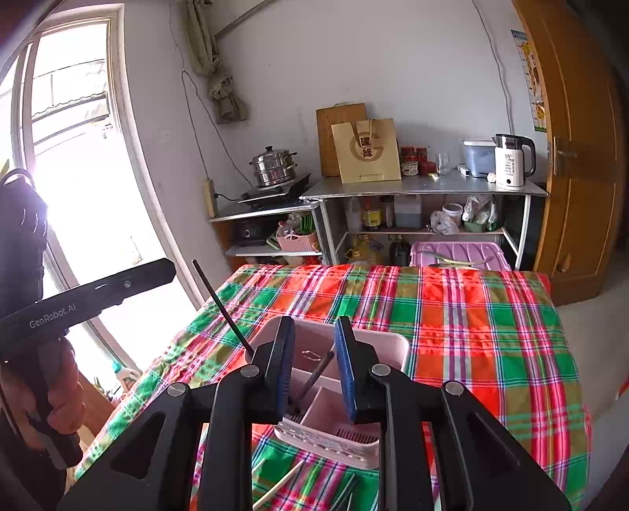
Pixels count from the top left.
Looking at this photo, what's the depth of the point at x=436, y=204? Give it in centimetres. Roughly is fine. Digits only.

129

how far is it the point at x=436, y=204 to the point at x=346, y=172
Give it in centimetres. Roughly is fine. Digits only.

59

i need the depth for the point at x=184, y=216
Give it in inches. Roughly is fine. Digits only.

49

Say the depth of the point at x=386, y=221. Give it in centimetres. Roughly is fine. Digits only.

141

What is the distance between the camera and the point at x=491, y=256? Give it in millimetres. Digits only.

1017

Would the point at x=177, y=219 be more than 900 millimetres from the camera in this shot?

Yep

